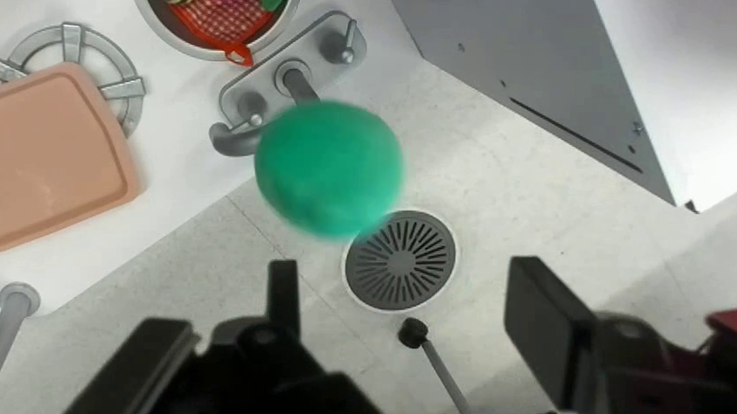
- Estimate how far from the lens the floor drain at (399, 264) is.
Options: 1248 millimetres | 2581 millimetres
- 1248 millimetres
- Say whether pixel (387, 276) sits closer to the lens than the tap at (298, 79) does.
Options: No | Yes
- No
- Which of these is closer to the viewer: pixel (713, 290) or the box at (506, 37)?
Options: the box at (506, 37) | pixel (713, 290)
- the box at (506, 37)
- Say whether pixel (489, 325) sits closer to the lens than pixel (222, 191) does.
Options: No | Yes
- No
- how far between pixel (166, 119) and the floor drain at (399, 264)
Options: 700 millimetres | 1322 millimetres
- 700 millimetres
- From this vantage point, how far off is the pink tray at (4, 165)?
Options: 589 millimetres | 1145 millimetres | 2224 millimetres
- 589 millimetres
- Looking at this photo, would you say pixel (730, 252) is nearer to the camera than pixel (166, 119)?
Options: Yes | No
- No
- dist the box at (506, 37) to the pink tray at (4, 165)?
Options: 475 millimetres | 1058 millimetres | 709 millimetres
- 475 millimetres
